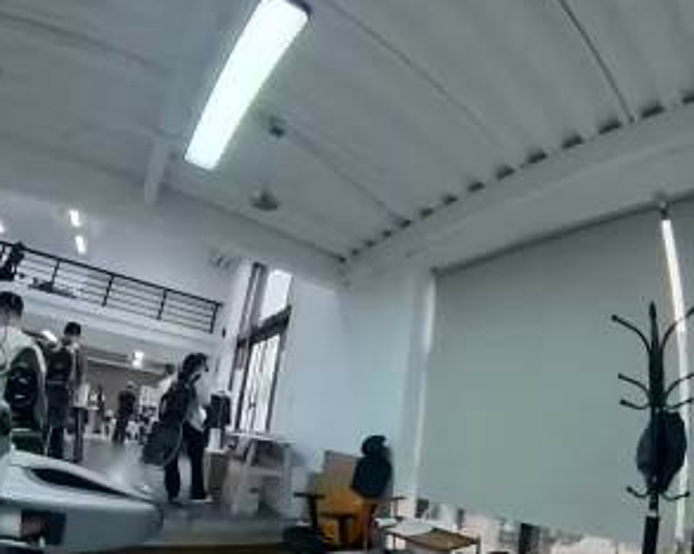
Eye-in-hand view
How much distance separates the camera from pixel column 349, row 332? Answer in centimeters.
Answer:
about 339.7 centimeters
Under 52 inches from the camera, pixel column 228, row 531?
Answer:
no
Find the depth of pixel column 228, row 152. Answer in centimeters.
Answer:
about 260.1 centimeters
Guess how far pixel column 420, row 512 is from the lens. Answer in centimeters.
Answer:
about 220.1 centimeters
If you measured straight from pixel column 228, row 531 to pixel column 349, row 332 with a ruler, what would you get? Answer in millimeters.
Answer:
about 2109 millimeters
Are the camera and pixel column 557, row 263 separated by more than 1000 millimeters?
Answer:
yes
